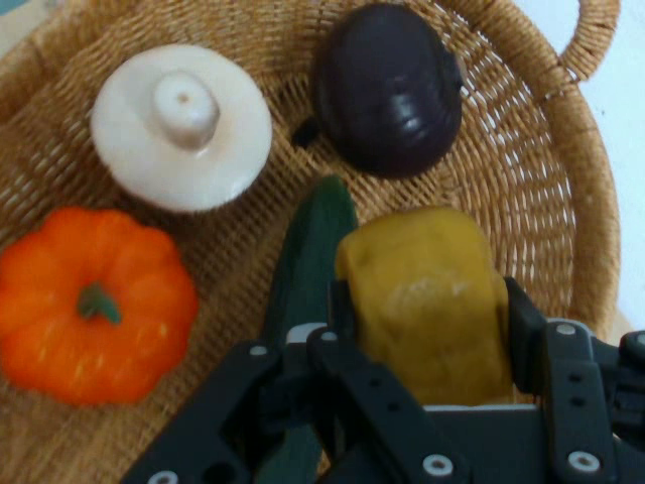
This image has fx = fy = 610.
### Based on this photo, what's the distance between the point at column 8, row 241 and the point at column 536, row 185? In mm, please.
253

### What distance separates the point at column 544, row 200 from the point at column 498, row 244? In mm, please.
32

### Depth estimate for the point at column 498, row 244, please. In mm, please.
319

